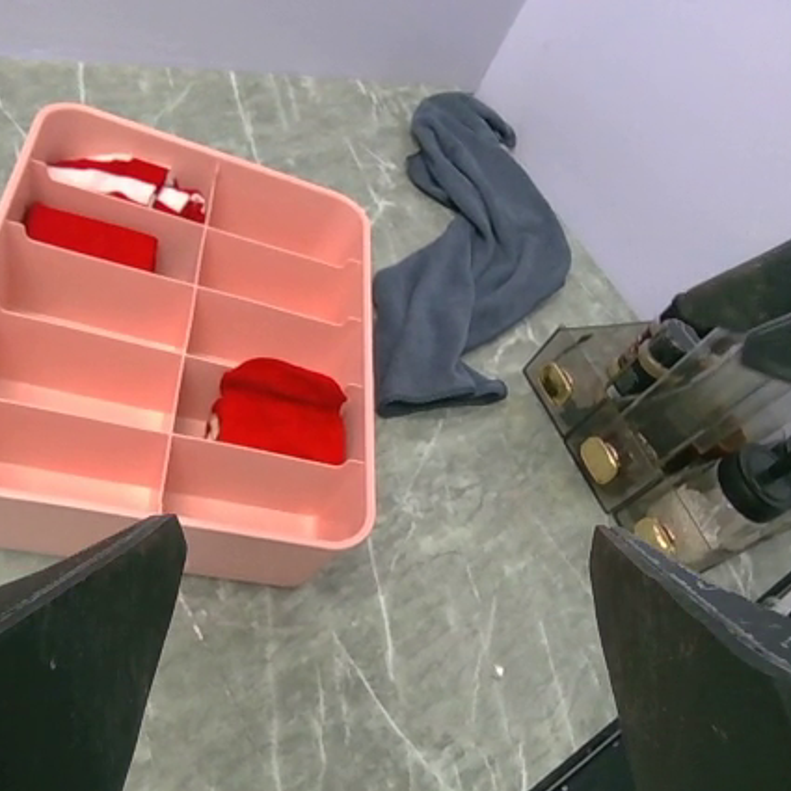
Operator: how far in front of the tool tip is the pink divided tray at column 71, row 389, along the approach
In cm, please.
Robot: 24.2 cm or so.
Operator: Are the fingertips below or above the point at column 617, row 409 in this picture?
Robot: The fingertips appear below the point at column 617, row 409 in the picture.
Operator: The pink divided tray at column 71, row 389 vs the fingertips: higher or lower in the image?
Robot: In the image, the pink divided tray at column 71, row 389 appears higher than the fingertips.
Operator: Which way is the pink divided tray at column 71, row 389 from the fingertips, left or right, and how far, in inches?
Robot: 8.5 in to the left to line up with the pink divided tray at column 71, row 389.
